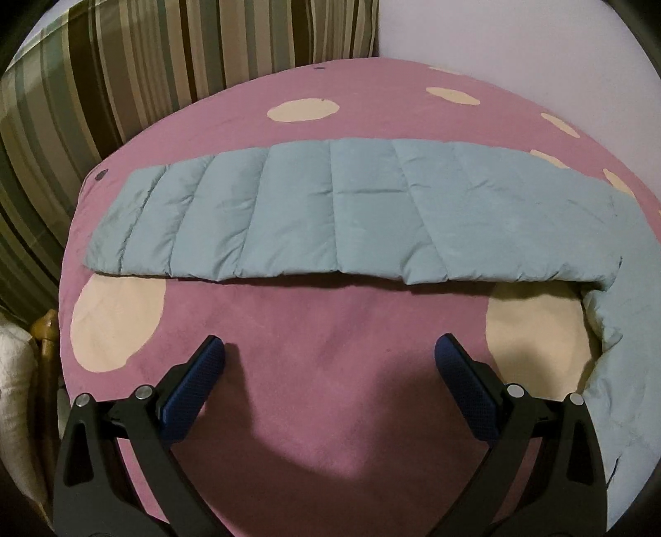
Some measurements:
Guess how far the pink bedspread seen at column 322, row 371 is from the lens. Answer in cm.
Its depth is about 10.5 cm.

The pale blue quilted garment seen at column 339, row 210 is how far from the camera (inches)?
Close to 5.8 in.

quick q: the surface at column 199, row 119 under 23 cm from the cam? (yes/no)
no

